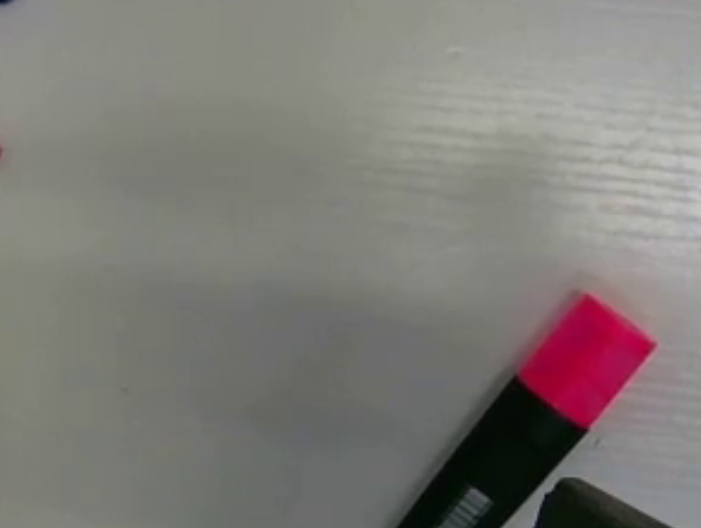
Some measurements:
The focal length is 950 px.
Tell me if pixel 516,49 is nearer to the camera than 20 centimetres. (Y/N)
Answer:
N
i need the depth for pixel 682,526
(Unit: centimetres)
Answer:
29.6
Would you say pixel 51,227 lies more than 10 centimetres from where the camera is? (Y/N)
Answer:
Y
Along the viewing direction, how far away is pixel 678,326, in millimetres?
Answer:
291
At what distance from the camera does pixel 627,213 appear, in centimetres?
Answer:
29.1
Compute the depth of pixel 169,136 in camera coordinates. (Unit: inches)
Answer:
12.2
